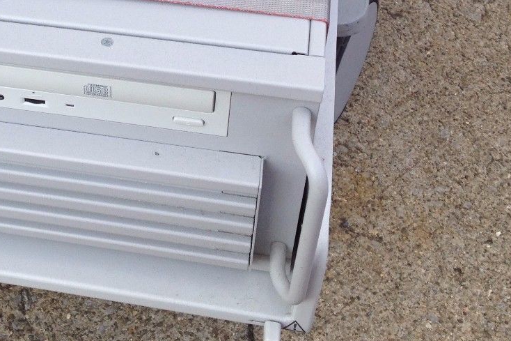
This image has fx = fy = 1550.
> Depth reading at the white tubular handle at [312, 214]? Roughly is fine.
91 centimeters
